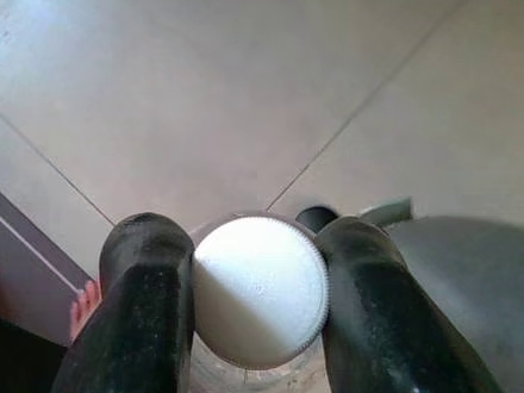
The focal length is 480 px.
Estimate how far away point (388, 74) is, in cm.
58.3
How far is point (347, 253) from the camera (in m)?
0.080
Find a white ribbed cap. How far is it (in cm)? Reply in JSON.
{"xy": [260, 275], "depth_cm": 8.7}
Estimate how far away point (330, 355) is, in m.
0.086
